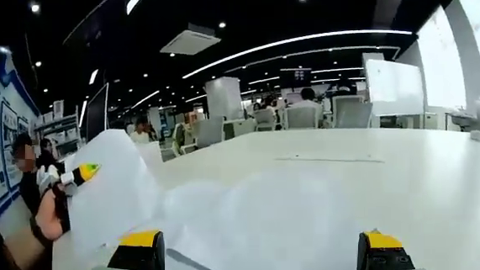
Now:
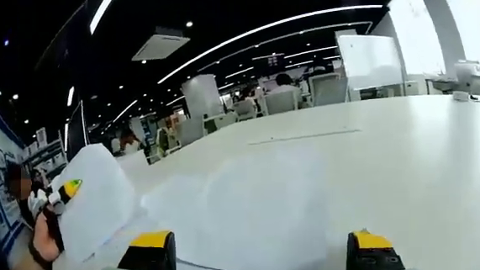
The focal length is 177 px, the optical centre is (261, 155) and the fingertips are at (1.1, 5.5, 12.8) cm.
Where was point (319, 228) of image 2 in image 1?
[337, 250]
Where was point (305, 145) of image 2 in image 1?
[328, 168]
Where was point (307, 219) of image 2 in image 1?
[326, 241]
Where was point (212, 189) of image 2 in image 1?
[234, 198]
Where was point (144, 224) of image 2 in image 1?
[161, 223]
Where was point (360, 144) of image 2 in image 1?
[378, 172]
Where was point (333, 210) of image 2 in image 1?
[352, 235]
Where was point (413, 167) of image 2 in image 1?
[425, 203]
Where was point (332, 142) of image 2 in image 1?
[354, 169]
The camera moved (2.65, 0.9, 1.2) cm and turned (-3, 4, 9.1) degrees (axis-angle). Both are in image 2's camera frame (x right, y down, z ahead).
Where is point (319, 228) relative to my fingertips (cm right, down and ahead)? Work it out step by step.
In image 1: (337, 250)
Lens distortion: too large to triangulate
Depth ≈ 14.0 cm
Right of the camera ≈ 5.1 cm
Down from the camera ≈ 6.4 cm
Offset = (right, down, depth) - fingertips = (5.1, 6.4, 14.0) - (1.1, 5.5, 12.8) = (4.0, 0.9, 1.2) cm
Is that point where the fingertips would close? maybe
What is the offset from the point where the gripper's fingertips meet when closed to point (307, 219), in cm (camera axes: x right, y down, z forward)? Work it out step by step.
In image 1: (326, 241)
Lens distortion: too large to triangulate
Depth ≈ 15.5 cm
Right of the camera ≈ 4.3 cm
Down from the camera ≈ 6.0 cm
Offset = (right, down, depth) - fingertips = (4.3, 6.0, 15.5) - (1.1, 5.5, 12.8) = (3.2, 0.5, 2.7) cm
Is that point where the fingertips would close? no
